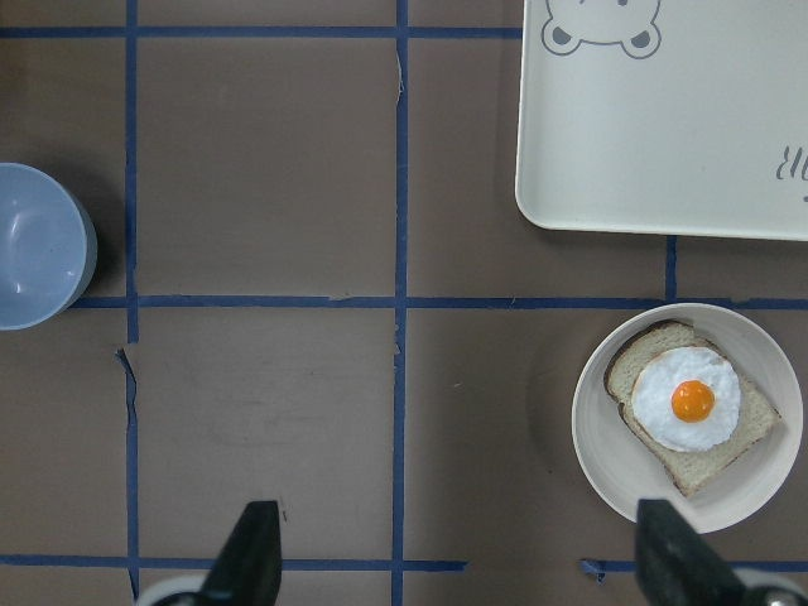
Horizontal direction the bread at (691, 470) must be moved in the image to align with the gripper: left.
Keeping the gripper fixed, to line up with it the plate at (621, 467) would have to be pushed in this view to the left.
